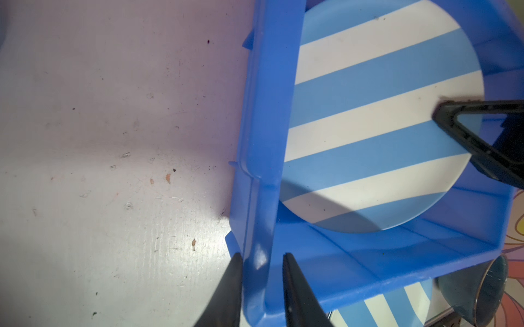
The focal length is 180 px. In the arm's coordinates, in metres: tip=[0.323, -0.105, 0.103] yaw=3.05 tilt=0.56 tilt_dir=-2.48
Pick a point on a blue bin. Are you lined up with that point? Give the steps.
Blue bin: pixel (353, 267)
Where the gripper would land: (261, 266)
Offset right in the image ≈ 0.084 m
Offset up in the image ≈ -0.031 m
Image right, in the arm's axes = (cos(yaw), sin(yaw)) = (cos(3.05), sin(3.05)) = (-0.996, 0.091)
Image up, in the arm's axes = (-sin(yaw), cos(yaw)) = (-0.091, -0.996)
Move = offset right · image right + offset up · image up = 0.084 · (-0.996, 0.091) + (-0.031) · (-0.091, -0.996) = (-0.081, 0.039) m
Goal = tip + move = (0.323, -0.105) + (-0.081, 0.039) = (0.242, -0.066) m
Distance to move = √((-0.081)² + 0.039²) = 0.090 m
Lined up (within 0.02 m)? 0.090 ≥ 0.02, so no
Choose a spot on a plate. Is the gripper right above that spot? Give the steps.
Plate: pixel (388, 59)
Where the gripper would land: (261, 266)
Offset right in the image ≈ 0.128 m
Offset up in the image ≈ 0.124 m
Image right, in the arm's axes = (cos(yaw), sin(yaw)) = (cos(3.05), sin(3.05)) = (-0.996, 0.091)
Image up, in the arm's axes = (-sin(yaw), cos(yaw)) = (-0.091, -0.996)
Move = offset right · image right + offset up · image up = 0.128 · (-0.996, 0.091) + 0.124 · (-0.091, -0.996) = (-0.139, -0.112) m
Goal = tip + move = (0.323, -0.105) + (-0.139, -0.112) = (0.184, -0.217) m
Distance to move = √((-0.139)² + (-0.112)²) = 0.179 m
Lined up (within 0.02 m)? 0.179 ≥ 0.02, so no
